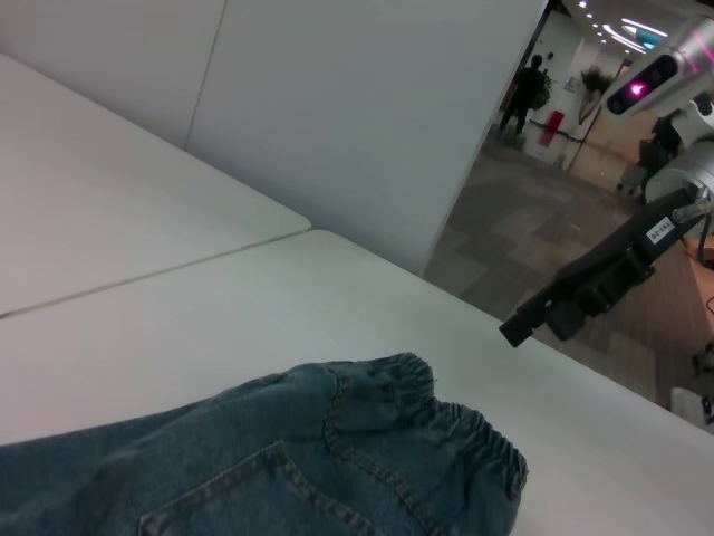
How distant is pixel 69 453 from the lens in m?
0.341

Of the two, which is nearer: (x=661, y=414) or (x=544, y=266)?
(x=661, y=414)

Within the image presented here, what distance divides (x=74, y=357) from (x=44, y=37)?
0.720m

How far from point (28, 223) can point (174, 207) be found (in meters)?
0.177

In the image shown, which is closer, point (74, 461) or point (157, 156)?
point (74, 461)

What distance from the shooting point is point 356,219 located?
2.910ft

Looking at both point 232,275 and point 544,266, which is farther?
point 544,266

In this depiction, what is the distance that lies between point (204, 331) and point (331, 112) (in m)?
0.429

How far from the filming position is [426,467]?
43.7 centimetres

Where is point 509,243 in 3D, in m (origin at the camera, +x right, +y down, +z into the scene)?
(0.874, -0.149, 3.733)

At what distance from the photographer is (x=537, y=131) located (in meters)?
6.242

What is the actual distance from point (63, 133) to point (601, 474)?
678 millimetres

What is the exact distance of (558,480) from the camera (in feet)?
1.714

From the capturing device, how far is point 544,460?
0.541 meters

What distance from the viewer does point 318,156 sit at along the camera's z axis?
884mm

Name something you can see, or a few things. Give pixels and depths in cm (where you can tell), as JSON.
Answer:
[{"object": "waist", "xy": [446, 419]}, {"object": "white partition", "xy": [357, 112], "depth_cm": 85.1}, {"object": "open floor", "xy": [524, 213], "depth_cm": 455.7}]

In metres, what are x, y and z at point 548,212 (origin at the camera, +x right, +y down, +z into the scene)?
(1.416, -0.418, 4.871)

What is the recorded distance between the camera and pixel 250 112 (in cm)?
90.5
